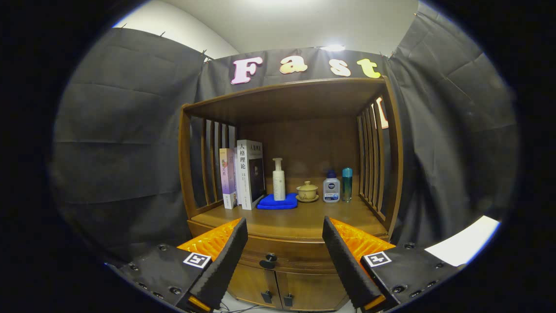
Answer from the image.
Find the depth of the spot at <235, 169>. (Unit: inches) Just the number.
21.9
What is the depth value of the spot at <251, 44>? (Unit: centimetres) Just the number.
234.8
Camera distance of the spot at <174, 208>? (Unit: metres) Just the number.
0.848
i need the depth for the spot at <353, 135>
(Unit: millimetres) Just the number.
600
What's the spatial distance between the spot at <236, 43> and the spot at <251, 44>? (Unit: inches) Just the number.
11.3
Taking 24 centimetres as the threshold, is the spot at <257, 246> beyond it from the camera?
Yes
